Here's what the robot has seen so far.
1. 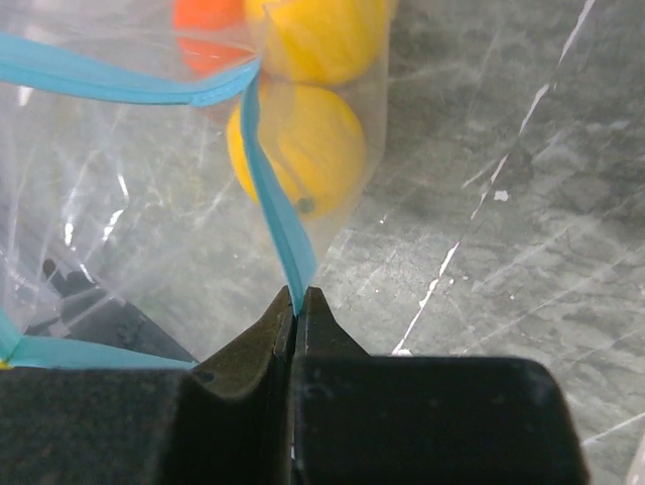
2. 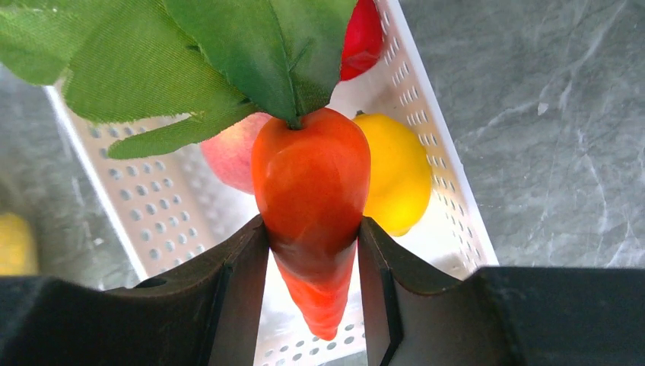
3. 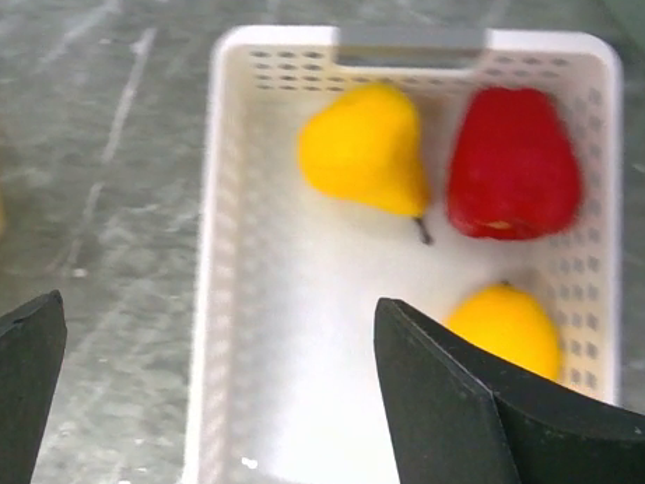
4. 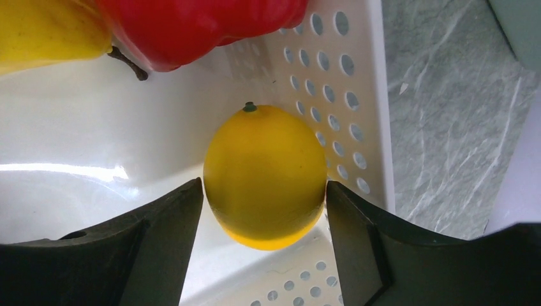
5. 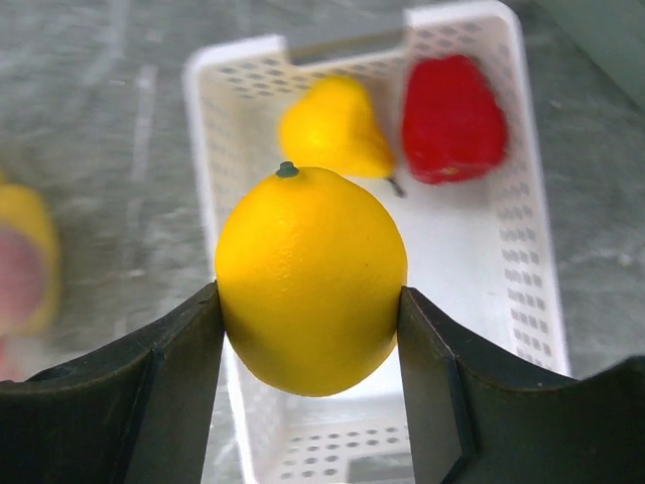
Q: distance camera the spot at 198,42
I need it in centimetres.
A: 36.7 centimetres, roughly.
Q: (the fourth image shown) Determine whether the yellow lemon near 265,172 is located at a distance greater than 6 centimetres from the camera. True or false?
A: True
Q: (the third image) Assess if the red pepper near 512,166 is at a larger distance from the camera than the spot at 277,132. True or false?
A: False
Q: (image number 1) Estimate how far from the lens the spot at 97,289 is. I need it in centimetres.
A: Looks like 46.1 centimetres.
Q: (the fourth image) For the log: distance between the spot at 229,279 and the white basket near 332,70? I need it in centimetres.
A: Just about 17.7 centimetres.
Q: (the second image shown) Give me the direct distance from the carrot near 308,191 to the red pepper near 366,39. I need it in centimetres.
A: It's about 12.6 centimetres.
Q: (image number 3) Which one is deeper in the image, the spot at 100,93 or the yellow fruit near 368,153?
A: The spot at 100,93 is more distant.
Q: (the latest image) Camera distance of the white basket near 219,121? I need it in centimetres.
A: 31.4 centimetres or so.
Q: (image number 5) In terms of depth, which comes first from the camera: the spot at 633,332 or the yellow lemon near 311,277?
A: The yellow lemon near 311,277.
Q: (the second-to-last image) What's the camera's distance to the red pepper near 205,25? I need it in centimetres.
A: About 8.1 centimetres from the camera.
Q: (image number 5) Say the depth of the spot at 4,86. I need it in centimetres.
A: Estimated at 38.4 centimetres.
